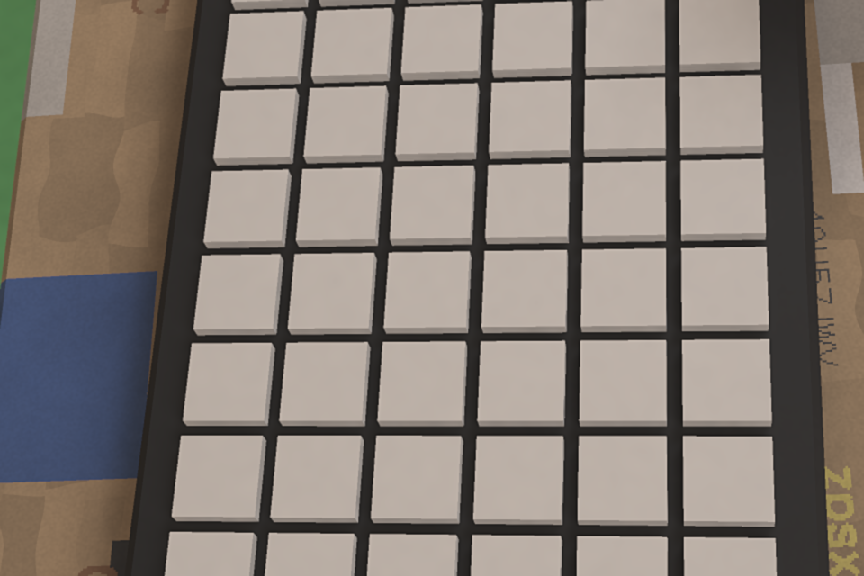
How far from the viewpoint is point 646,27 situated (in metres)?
0.348

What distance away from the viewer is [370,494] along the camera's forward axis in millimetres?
319

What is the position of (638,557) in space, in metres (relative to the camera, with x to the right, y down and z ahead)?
(0.037, 0.048, 0.304)

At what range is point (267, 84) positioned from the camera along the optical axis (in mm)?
359

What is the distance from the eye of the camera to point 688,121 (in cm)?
33.8

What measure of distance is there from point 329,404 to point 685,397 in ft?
0.220

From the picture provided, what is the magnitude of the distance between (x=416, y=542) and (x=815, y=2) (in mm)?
147

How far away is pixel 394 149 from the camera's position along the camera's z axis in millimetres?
348

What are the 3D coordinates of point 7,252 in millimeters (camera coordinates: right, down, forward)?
(-92, -8, 369)

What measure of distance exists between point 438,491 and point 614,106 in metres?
0.086

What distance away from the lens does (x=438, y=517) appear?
1.024 feet

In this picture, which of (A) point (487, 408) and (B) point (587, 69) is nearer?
(A) point (487, 408)

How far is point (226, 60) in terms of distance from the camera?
0.360 meters

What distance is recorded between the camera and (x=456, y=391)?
1.055 feet

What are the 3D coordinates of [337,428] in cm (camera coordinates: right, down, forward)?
(-1.8, 2.7, 32.5)

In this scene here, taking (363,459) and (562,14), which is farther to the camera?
(562,14)

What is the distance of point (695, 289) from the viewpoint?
1.060 ft

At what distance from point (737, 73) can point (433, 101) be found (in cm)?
6.2

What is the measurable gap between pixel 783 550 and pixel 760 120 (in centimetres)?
8.6

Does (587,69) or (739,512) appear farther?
(587,69)
